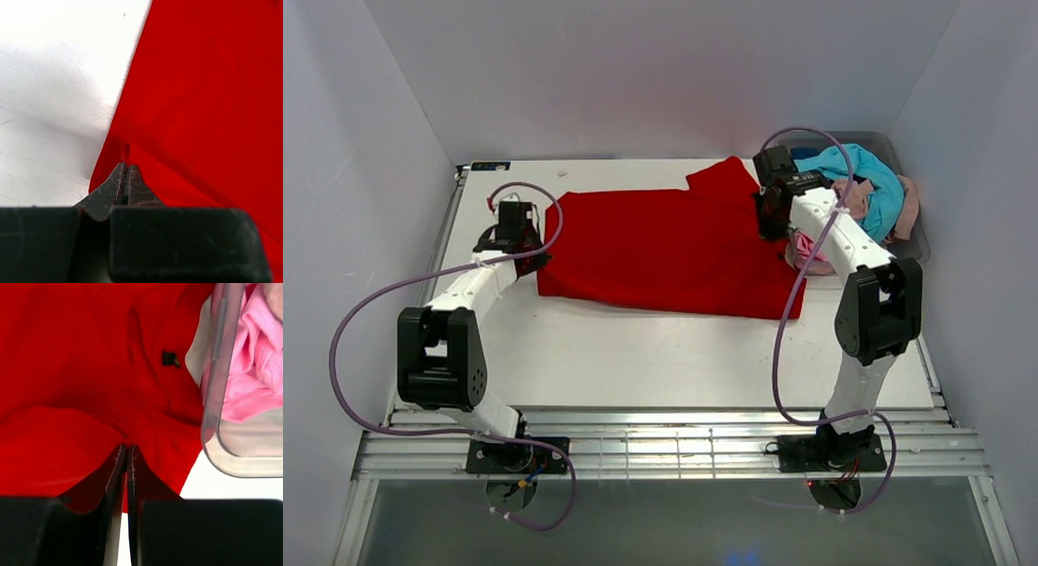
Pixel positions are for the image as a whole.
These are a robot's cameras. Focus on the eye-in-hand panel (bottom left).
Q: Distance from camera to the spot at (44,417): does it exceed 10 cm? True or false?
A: true
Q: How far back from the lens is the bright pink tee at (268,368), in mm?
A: 225
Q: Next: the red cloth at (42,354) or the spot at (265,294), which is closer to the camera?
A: spot at (265,294)
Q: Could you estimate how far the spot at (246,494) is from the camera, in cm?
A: 33.6
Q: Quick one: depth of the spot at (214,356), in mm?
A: 161
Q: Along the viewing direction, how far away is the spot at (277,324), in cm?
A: 20.2
